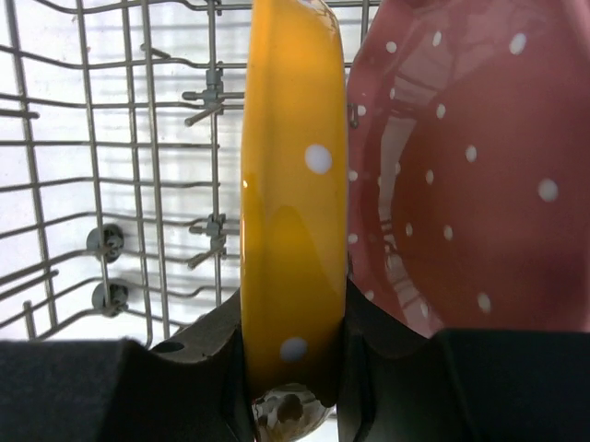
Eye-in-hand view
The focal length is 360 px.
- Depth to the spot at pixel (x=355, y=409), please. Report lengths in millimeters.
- 77mm.
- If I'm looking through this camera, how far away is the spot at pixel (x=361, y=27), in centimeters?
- Estimated at 25.5cm.
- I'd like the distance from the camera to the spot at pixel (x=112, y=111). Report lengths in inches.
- Roughly 12.3in from the viewpoint.
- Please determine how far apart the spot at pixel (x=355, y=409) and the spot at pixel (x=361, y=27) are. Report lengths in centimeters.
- 25.5cm or so.
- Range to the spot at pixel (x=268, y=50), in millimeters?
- The camera is 82mm from the spot at pixel (x=268, y=50).
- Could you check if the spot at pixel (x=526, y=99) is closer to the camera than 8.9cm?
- No
